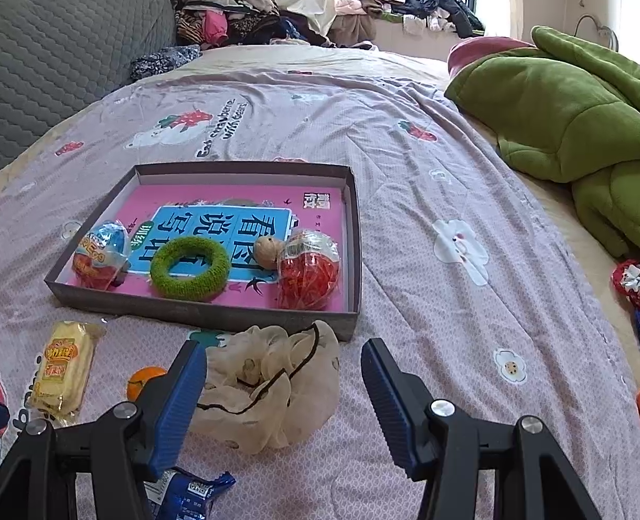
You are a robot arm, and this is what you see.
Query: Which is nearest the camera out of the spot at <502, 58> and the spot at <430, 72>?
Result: The closer one is the spot at <502, 58>.
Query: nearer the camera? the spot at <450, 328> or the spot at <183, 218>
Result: The spot at <450, 328> is closest.
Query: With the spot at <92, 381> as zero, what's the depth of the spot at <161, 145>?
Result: 29.0 cm more distance.
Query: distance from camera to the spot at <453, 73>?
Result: Roughly 68.9 cm.
